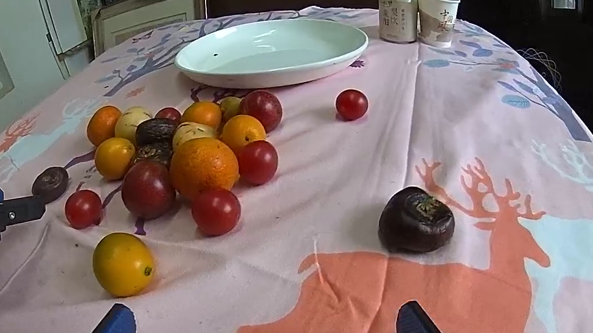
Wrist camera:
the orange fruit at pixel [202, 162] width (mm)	45
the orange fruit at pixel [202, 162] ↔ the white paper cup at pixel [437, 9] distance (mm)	436
